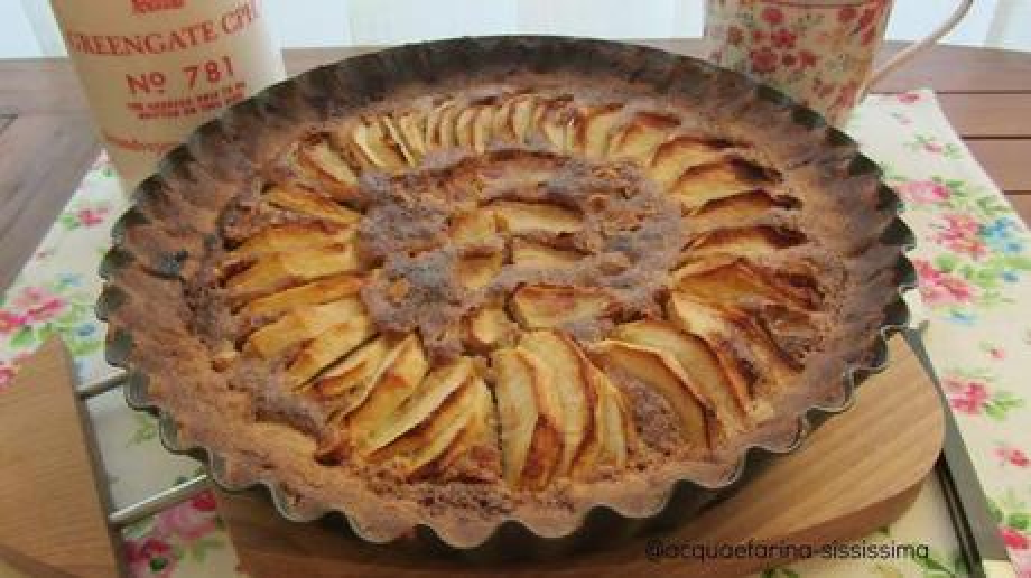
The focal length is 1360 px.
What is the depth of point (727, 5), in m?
0.56
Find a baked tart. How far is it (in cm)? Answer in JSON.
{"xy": [503, 287], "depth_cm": 47.2}
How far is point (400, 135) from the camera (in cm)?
55.3
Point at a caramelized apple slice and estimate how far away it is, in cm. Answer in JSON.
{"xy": [527, 420], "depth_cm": 42.5}
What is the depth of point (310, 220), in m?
0.50
